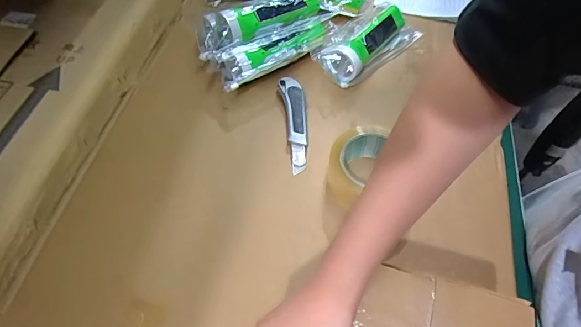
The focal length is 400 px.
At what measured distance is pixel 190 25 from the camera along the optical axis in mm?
723

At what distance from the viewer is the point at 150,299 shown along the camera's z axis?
0.456m

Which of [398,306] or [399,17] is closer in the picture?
[398,306]

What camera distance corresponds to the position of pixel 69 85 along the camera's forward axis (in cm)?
65.8

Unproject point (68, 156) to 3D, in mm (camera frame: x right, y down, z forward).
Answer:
(-293, -9, 561)

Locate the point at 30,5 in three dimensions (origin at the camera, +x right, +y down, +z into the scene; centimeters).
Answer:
(-54.8, -33.6, 90.8)

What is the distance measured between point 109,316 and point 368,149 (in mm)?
361

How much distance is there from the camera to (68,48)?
2.297 feet

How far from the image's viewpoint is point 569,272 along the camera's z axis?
1.272 feet

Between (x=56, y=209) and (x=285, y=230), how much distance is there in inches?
11.13

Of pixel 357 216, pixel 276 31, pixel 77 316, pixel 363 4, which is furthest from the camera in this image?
pixel 363 4

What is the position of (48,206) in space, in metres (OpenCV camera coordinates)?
(-0.296, 0.054, 0.519)

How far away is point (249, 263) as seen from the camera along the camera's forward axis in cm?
48.5

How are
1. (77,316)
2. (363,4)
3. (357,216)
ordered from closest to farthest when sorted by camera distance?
1. (357,216)
2. (77,316)
3. (363,4)

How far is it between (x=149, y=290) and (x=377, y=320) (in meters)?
0.272

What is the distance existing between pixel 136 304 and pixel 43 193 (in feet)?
0.642

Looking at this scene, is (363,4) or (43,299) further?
(363,4)

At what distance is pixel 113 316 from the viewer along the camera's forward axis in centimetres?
44.6

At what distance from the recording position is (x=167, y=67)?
65.4cm

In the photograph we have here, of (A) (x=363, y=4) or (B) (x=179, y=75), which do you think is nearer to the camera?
(B) (x=179, y=75)

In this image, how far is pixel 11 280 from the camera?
0.479 metres

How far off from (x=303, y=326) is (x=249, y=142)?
1.143 feet

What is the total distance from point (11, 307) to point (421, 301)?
43.7 cm
